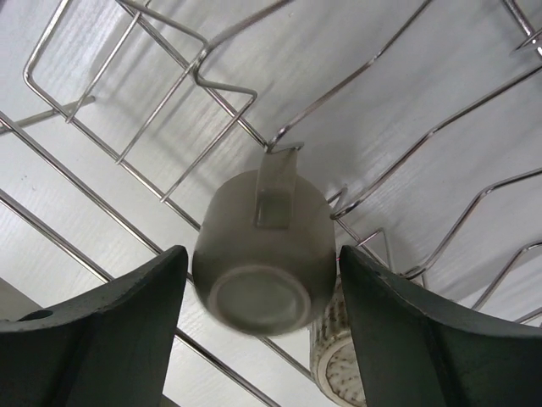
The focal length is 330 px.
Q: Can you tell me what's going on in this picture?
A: Two dark gripper fingers are positioned around an upside-down greyish mug on a wire rack, with a patterned cup partly visible beside it.
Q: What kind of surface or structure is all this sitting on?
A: It is a metal wire rack above a plain pale grey surface.
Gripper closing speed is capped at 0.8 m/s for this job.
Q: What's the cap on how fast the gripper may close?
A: 0.8 m/s
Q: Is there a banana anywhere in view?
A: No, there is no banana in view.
Q: How far into the scene is the olive-grey cup at (263, 263), counting from the camera? No need to be exact. Use a full sentence.
A: The estimated depth of the olive-grey cup at (263, 263) from the camera is 5 in.
Q: I'd like the distance from the camera to the speckled cup at (338, 373). No need to be exact. Use a full sentence.
A: The speckled cup at (338, 373) is at a depth of 6 in.
